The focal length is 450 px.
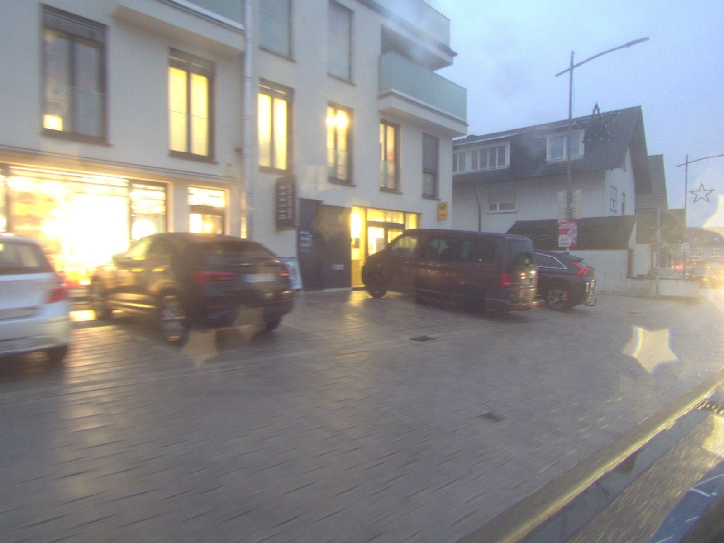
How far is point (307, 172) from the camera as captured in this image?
43.5 feet

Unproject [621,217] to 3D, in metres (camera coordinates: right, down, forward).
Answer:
(13.59, -2.72, 24.06)

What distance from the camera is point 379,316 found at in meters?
9.37

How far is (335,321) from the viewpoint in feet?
27.9

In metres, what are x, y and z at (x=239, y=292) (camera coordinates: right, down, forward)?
(-1.66, 0.27, 6.01)

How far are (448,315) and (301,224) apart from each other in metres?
5.52

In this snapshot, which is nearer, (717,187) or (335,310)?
(335,310)

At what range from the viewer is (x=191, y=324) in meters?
5.92

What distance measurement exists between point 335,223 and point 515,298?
20.0 ft

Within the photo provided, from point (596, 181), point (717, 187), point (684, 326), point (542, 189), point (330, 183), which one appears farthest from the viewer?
point (717, 187)

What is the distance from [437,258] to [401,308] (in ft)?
5.20

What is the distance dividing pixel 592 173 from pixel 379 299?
19262 mm

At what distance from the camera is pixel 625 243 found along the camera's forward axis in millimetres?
21684

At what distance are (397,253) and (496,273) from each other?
2884 mm

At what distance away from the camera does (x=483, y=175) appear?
94.1 ft

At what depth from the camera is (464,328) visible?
8776 mm

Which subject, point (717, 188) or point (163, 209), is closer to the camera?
point (163, 209)

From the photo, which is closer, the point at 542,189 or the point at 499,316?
the point at 499,316

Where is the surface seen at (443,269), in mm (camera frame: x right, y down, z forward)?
(1986, -42, 11120)

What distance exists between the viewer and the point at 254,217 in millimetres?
11964

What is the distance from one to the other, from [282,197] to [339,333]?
5850 mm

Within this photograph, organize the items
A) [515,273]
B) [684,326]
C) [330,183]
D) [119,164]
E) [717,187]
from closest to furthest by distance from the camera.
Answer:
[119,164]
[515,273]
[684,326]
[330,183]
[717,187]

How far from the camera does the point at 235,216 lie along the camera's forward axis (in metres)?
11.6
